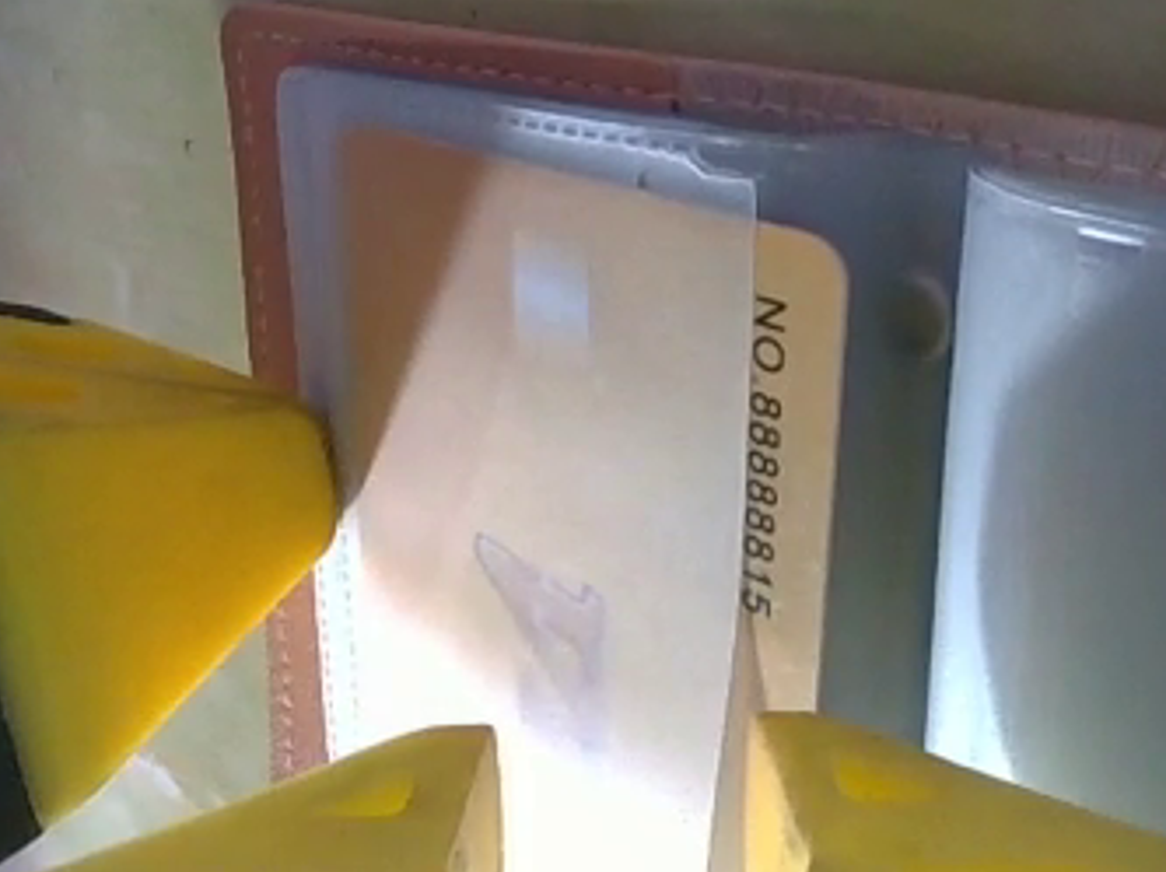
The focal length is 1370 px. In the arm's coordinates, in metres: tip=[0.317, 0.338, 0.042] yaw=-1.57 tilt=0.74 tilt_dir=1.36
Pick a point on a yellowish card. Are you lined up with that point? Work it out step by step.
Yellowish card: pixel (554, 460)
Where the gripper would land if lowered straight down: (760, 680)
Offset right in the image ≈ -0.021 m
Offset up in the image ≈ 0.013 m
Image right, in the arm's axes = (cos(yaw), sin(yaw)) = (cos(-1.57), sin(-1.57)) = (0.001, -1.000)
Image up, in the arm's axes = (-sin(yaw), cos(yaw)) = (1.000, 0.001)
Move = offset right × image right + offset up × image up = -0.021 × (0.001, -1.000) + 0.013 × (1.000, 0.001) = (0.013, 0.021) m
Goal = tip + move = (0.317, 0.338) + (0.013, 0.021) = (0.330, 0.359) m
Length of the move = √(0.013² + 0.021²) = 0.025 m
Lined up (within 0.02 m)? 0.025 ≥ 0.02, so no
